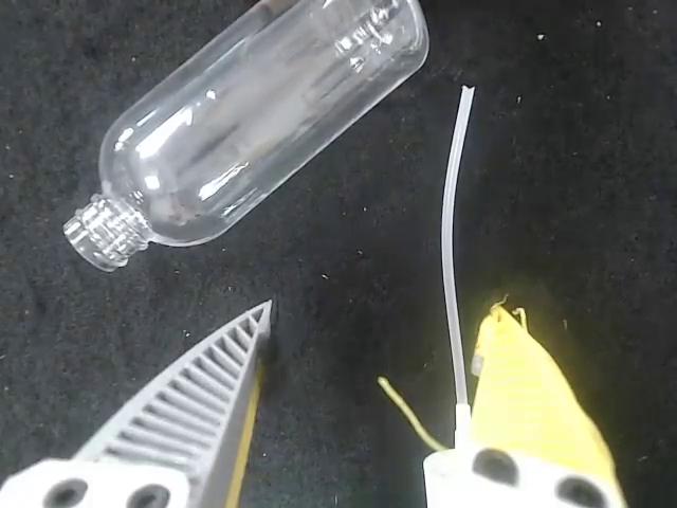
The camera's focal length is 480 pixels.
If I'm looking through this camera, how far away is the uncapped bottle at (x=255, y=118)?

Estimated at 130 millimeters.

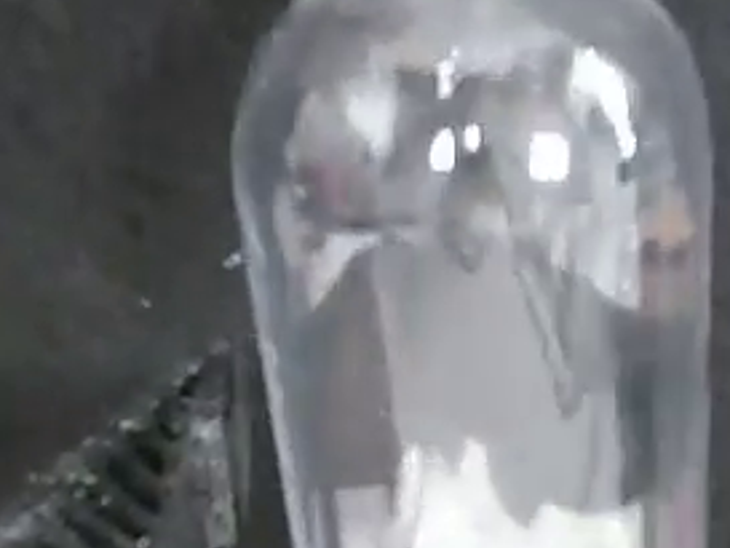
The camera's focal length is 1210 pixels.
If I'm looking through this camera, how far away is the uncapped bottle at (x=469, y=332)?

Estimated at 125 millimeters.

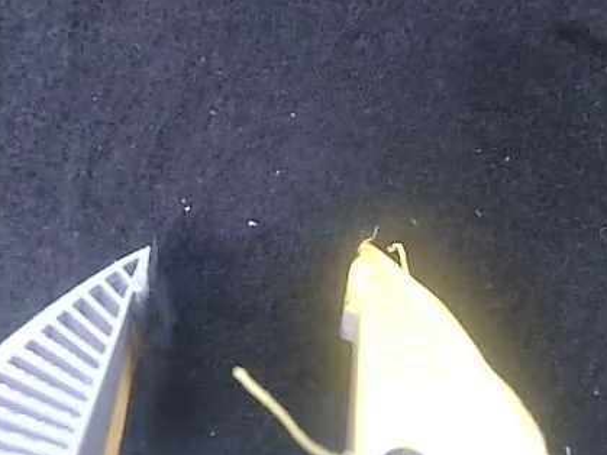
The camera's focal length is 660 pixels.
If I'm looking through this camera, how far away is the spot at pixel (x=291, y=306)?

Estimated at 135 millimeters.

